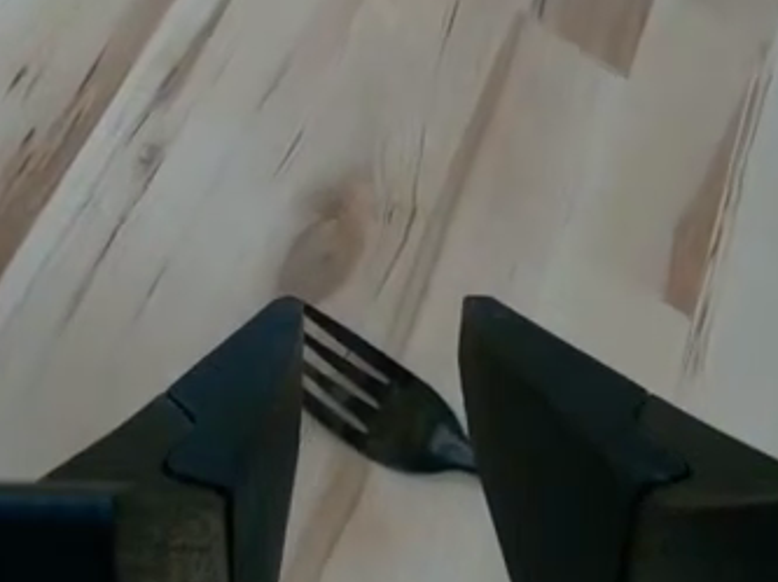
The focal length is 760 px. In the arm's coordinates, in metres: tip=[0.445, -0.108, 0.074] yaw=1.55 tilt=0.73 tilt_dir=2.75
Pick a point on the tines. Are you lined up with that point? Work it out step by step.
Tines: pixel (349, 377)
Where the gripper would land, going straight down: (264, 384)
Gap right in the image: about 0.021 m
Gap up in the image: about 0.002 m
Image right, in the arm's axes = (cos(yaw), sin(yaw)) = (cos(1.55), sin(1.55)) = (0.021, 1.000)
Image up, in the arm's axes = (-sin(yaw), cos(yaw)) = (-1.000, 0.021)
Move = gap right * image right + gap up * image up = 0.021 * (0.021, 1.000) + 0.002 * (-1.000, 0.021) = (-0.002, 0.021) m
Target = tip + move = (0.445, -0.108) + (-0.002, 0.021) = (0.443, -0.087) m
Length of the move = sqrt((-0.002)^2 + 0.021^2) = 0.021 m
Lined up (within 0.02 m)? 0.021 >= 0.02, so no
